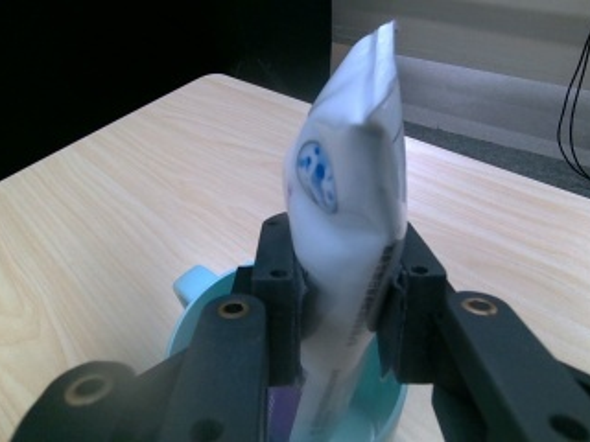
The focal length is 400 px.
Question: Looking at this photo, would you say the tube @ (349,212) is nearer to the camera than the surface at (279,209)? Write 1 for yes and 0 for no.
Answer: 1

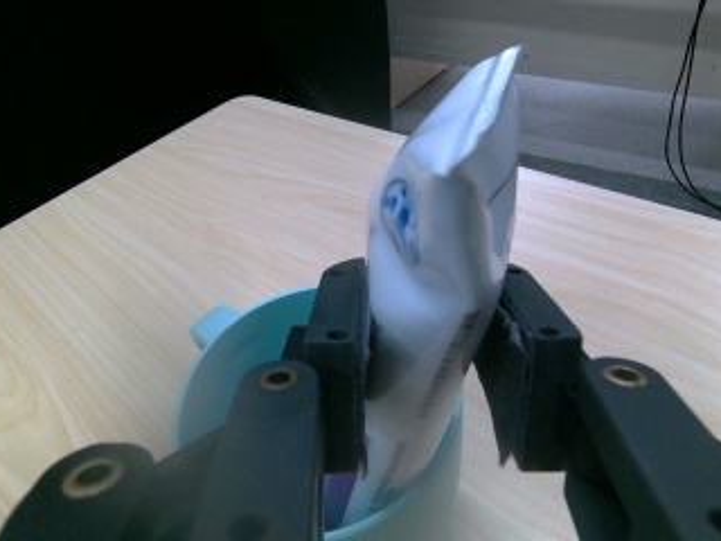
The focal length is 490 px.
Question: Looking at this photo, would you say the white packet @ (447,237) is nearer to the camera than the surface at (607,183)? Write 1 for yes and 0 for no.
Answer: 1

